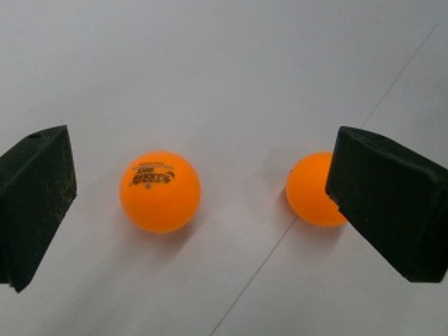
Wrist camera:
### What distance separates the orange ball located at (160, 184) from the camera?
Somewhere near 131 mm.

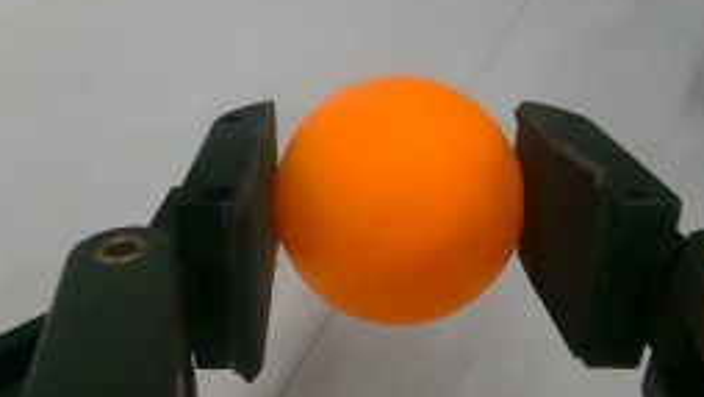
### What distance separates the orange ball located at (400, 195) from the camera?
Somewhere near 81 mm.

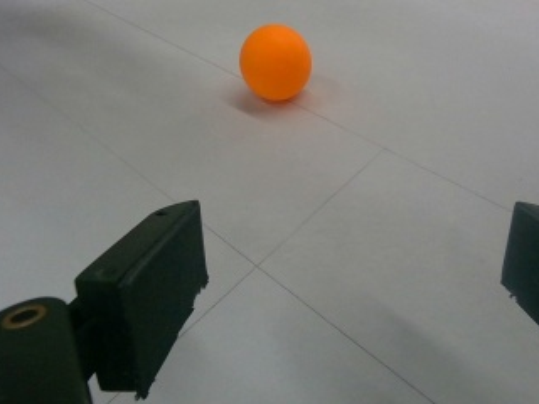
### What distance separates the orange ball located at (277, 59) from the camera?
Somewhere near 189 mm.

